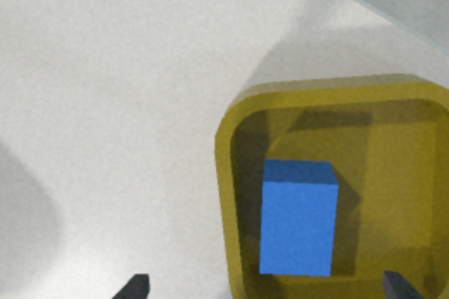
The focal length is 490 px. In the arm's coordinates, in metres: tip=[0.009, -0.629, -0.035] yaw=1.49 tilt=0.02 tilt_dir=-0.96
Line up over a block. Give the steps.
Block: at (297, 217)
Going straight down, the gripper lands at: (268, 221)
Error right in the image ≈ 0.011 m
Error up in the image ≈ 0.001 m
Image right, in the arm's axes = (cos(yaw), sin(yaw)) = (cos(1.49), sin(1.49)) = (0.081, 0.997)
Image up, in the arm's axes = (-sin(yaw), cos(yaw)) = (-0.997, 0.081)
Move = error right × image right + error up × image up = 0.011 × (0.081, 0.997) + 0.001 × (-0.997, 0.081) = (0.000, 0.011) m
New position = tip + move = (0.009, -0.629) + (0.000, 0.011) = (0.009, -0.618) m
Length of the move = √(0.000² + 0.011²) = 0.011 m
Lined up to begin with (within 0.02 m)? 0.011 < 0.02, so yes
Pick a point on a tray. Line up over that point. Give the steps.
Tray: at (379, 192)
Going straight down, the gripper lands at: (268, 221)
Error right in the image ≈ 0.046 m
Error up in the image ≈ 0.000 m
Image right, in the arm's axes = (cos(yaw), sin(yaw)) = (cos(1.49), sin(1.49)) = (0.081, 0.997)
Image up, in the arm's axes = (-sin(yaw), cos(yaw)) = (-0.997, 0.081)
Move = error right × image right + error up × image up = 0.046 × (0.081, 0.997) + 0.000 × (-0.997, 0.081) = (0.004, 0.046) m
New position = tip + move = (0.009, -0.629) + (0.004, 0.046) = (0.013, -0.583) m
Length of the move = √(0.004² + 0.046²) = 0.046 m
Lined up to begin with (within 0.02 m)? 0.046 ≥ 0.02, so no
